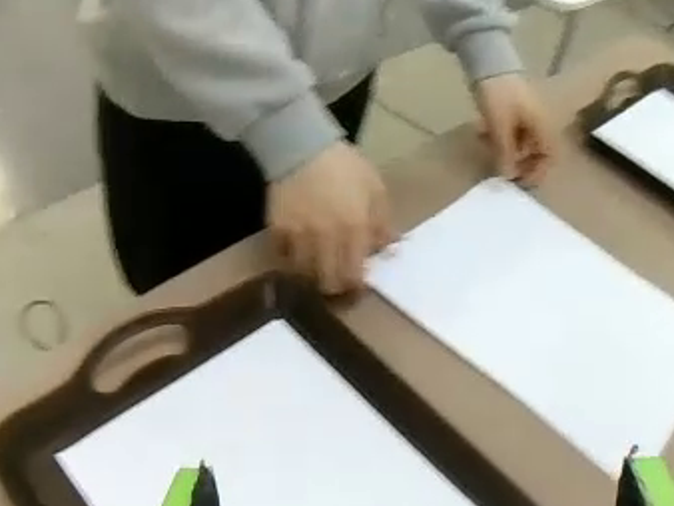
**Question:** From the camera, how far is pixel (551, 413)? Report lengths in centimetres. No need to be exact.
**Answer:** about 56 centimetres

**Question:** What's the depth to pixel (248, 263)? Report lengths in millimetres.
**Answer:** about 635 millimetres

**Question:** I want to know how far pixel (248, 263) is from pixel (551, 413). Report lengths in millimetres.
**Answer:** about 290 millimetres

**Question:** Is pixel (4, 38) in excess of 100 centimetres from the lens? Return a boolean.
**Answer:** true

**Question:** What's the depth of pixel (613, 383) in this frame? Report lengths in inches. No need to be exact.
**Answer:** about 23 inches

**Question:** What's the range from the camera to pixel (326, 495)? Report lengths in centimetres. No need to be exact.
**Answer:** about 49 centimetres

